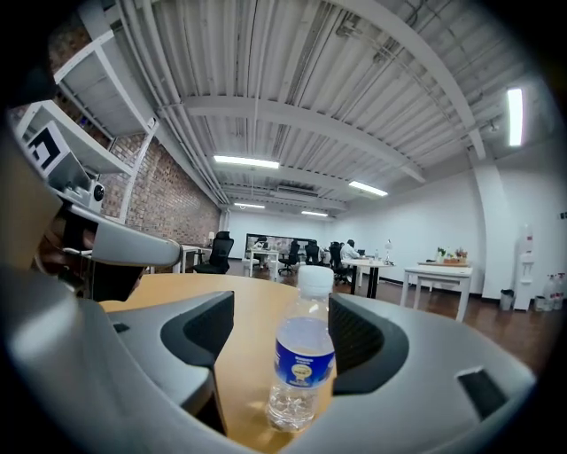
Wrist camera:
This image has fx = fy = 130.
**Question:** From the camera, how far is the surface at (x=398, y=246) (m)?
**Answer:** ~2.77 m

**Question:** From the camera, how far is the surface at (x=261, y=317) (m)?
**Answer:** ~0.38 m

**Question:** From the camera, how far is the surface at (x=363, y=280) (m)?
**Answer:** ~2.90 m

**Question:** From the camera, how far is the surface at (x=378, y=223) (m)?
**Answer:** ~3.41 m

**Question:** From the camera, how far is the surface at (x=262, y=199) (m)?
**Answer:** ~4.51 m

